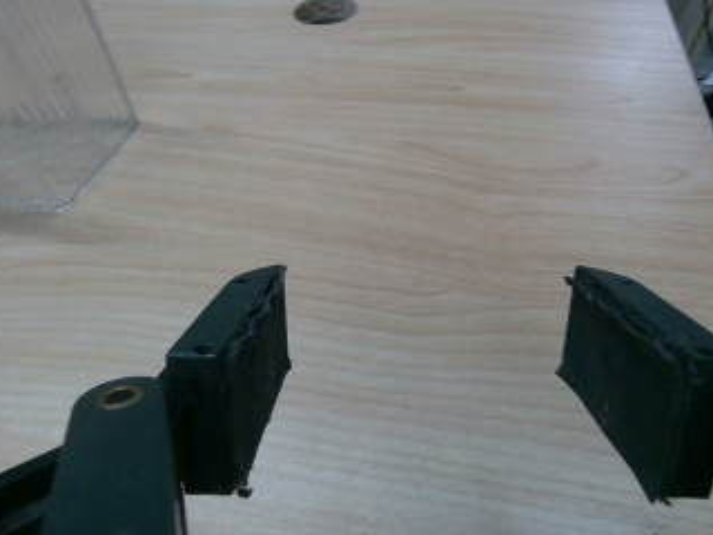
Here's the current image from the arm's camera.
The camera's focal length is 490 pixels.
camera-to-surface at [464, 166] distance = 9.7 inches.
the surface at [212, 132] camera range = 11.2 inches.
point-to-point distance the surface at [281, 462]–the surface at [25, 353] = 4.6 inches.
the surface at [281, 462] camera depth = 6.4 inches.
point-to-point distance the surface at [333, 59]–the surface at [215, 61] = 3.2 inches.
